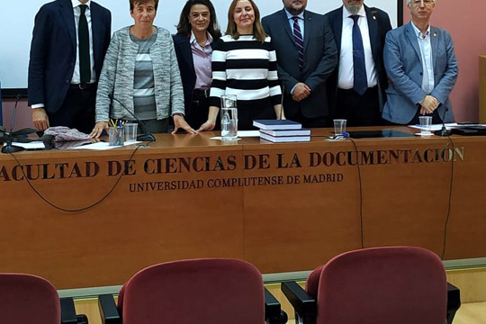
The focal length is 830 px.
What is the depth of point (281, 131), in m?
4.29
